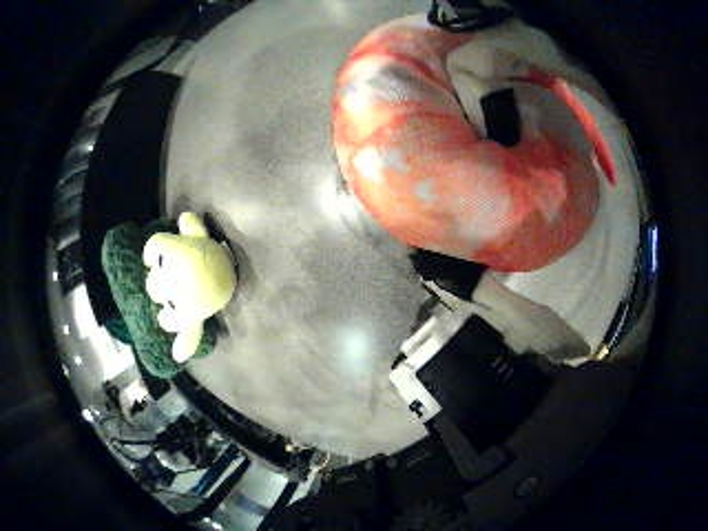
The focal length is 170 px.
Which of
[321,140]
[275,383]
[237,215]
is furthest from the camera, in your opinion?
[275,383]

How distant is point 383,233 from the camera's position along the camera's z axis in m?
0.08

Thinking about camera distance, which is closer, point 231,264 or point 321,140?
point 321,140

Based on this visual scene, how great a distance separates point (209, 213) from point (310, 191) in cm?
9.5

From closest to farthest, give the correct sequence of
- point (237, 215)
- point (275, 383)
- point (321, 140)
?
point (321, 140) → point (237, 215) → point (275, 383)

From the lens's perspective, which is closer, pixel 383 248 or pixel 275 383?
pixel 383 248

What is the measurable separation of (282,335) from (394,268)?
9.4cm

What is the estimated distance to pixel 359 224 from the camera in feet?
0.26

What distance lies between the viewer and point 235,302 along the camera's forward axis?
118 millimetres

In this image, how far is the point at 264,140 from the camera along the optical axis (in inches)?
3.18

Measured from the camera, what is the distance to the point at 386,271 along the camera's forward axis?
0.269 feet

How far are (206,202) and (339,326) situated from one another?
5.52 inches

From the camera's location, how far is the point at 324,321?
0.10 metres

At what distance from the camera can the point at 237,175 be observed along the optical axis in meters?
0.09

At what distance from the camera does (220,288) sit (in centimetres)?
8.4

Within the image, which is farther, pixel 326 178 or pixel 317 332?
pixel 317 332

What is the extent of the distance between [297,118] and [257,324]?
144mm

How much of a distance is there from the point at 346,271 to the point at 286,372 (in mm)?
113

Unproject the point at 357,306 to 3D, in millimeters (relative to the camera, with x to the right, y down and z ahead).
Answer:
(4, 25, 91)

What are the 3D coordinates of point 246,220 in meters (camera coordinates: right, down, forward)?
(-0.068, -0.027, 0.096)

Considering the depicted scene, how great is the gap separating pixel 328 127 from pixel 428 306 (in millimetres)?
107

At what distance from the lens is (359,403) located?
0.11 m

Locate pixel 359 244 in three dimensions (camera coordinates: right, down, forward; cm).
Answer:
(0.4, -0.9, 8.2)
